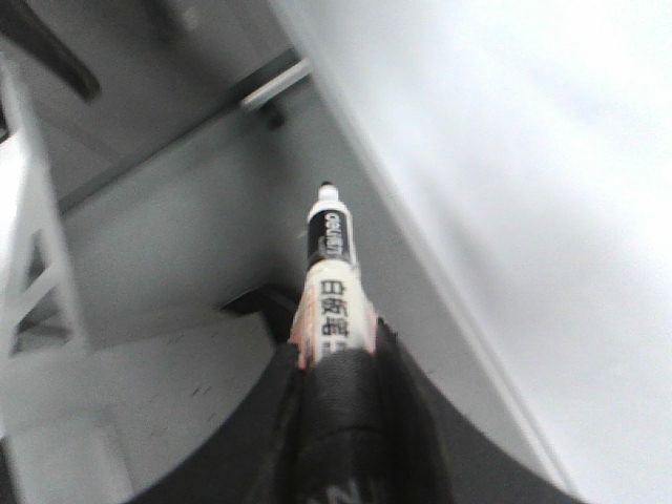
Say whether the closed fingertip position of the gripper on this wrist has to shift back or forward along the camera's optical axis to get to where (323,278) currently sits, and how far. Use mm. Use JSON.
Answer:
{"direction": "forward", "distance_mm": 22}

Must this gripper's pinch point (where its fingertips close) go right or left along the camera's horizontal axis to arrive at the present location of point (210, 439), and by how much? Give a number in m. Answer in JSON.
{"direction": "left", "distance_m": 0.020}

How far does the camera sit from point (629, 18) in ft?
0.738

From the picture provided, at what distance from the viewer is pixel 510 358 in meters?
0.359

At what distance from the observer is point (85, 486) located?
482mm

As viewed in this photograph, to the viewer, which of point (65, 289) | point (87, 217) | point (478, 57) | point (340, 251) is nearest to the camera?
point (340, 251)

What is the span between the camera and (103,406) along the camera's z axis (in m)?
0.558

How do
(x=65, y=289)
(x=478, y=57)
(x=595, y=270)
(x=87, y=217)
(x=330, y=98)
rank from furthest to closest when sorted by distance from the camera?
(x=87, y=217)
(x=65, y=289)
(x=330, y=98)
(x=478, y=57)
(x=595, y=270)

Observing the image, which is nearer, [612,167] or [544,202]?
[612,167]

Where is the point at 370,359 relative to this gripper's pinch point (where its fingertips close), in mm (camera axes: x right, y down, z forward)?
(4, -8, -15)

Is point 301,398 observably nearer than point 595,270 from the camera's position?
Yes

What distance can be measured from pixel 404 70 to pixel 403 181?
8.3 centimetres

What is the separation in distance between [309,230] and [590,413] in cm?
23.3

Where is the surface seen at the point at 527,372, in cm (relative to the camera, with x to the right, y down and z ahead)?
(13.0, 8.8, 34.7)

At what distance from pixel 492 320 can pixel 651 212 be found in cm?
14.5

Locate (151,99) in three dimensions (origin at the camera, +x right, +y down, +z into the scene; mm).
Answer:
(-401, -311, 1153)

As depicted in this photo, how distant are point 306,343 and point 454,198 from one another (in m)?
0.264

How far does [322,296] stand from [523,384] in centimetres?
27.6

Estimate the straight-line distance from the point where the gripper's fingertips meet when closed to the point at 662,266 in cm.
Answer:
19.5

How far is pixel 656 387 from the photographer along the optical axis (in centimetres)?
25.9

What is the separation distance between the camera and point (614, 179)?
25.0 cm

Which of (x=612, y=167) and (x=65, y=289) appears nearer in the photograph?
(x=612, y=167)

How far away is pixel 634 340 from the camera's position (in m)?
0.264

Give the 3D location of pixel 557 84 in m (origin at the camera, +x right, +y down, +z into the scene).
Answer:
(0.114, -0.079, 0.264)

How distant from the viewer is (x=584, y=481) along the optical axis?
0.329 metres

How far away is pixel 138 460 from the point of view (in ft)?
1.823

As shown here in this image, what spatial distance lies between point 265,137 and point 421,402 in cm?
119.5
